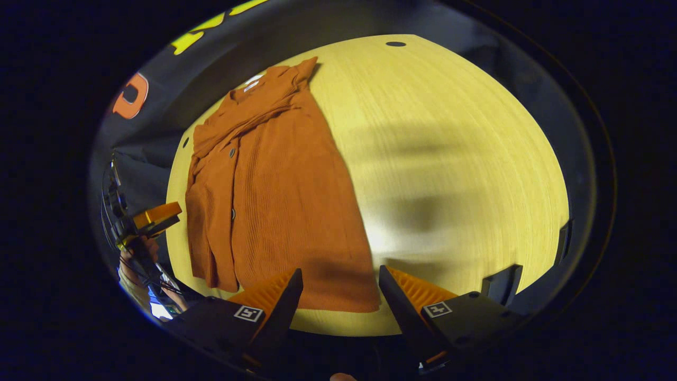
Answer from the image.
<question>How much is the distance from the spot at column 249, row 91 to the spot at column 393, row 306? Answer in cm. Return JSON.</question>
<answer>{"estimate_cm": 59.2}</answer>
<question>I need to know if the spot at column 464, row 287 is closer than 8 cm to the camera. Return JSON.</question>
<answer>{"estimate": false}</answer>
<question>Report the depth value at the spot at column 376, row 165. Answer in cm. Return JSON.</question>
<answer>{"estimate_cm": 19.1}</answer>
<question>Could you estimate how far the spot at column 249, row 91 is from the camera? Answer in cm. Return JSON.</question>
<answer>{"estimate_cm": 35.8}</answer>
